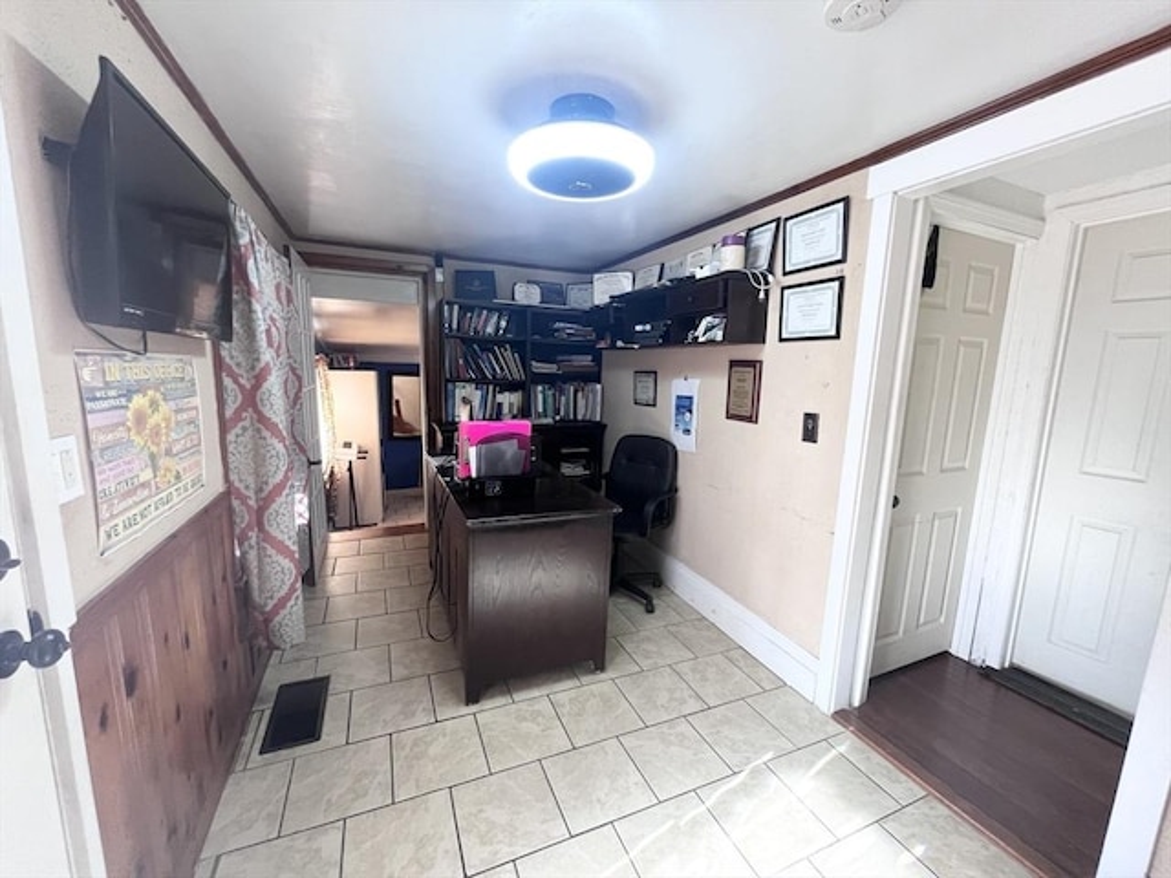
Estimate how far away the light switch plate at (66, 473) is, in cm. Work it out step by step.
Opposite edges: (62, 436), (73, 500)
Actual span: about 12.2 cm
Span in the image = sqrt((73 - 62)^2 + (500 - 436)^2) = 65 px
Focal length: about 470 px
Distance from the camera = focal length * actual span / span in the image = 470 * 12.2 / 65 = 88.2 cm
